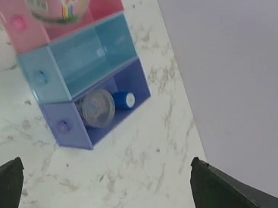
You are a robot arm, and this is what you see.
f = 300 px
Along the direction of approach, how far does the blue-capped cylinder at (124, 100) lie ahead of the tips (centimetres)? Format: JSON
Answer: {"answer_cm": 25.5}
I'm aiming for the darker blue tray at (67, 130): left or right from here? Format: JSON
Answer: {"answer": "left"}
For this image, determine the depth of the darker blue tray at (67, 130). Use centimetres. Format: JSON
Answer: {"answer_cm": 41.8}
Left of the end effector or right of it, where's the blue-capped cylinder at (124, 100)? Format: JSON
Answer: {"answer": "right"}
